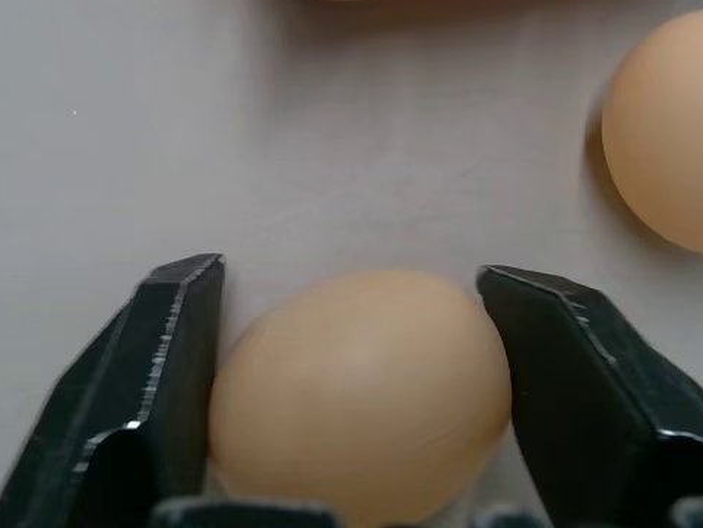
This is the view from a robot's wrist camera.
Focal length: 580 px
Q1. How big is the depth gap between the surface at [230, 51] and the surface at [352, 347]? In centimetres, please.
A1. Around 4.3 centimetres.

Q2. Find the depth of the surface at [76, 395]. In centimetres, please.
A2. Around 6.1 centimetres.

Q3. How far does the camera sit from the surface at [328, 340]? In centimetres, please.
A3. Around 7.6 centimetres.

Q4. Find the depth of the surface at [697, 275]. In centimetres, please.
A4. Around 12.4 centimetres.

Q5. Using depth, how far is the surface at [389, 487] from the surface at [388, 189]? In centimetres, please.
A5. Around 6.1 centimetres.

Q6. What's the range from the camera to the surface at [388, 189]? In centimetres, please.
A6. Around 11.7 centimetres.

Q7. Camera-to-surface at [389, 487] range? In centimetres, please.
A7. Around 7.4 centimetres.

